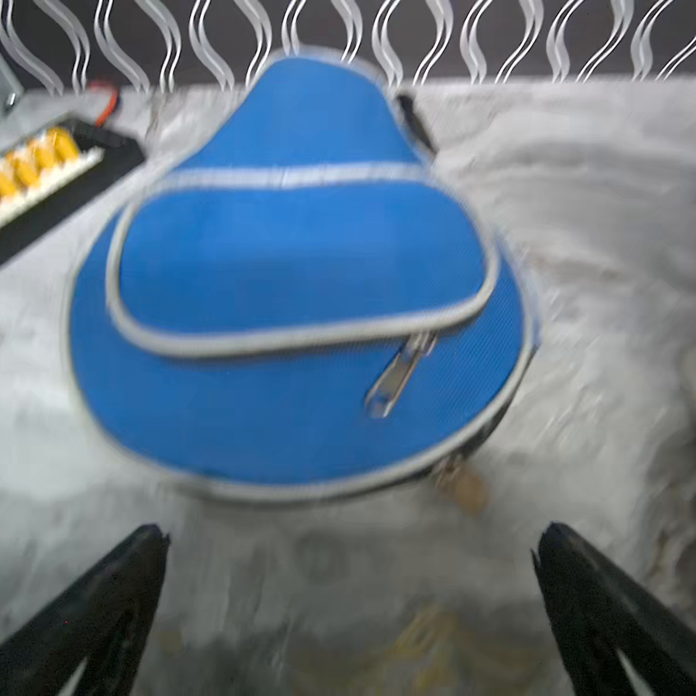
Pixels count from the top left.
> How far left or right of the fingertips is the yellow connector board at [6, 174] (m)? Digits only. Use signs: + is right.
-0.207
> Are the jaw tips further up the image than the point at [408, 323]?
no
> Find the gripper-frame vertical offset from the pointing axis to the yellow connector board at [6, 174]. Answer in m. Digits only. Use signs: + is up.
0.062
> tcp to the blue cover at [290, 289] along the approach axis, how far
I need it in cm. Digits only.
6.9
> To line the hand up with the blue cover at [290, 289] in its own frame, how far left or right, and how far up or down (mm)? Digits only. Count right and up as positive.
-24, 38
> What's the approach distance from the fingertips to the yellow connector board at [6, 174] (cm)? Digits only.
18.1
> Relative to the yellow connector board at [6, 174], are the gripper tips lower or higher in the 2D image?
lower
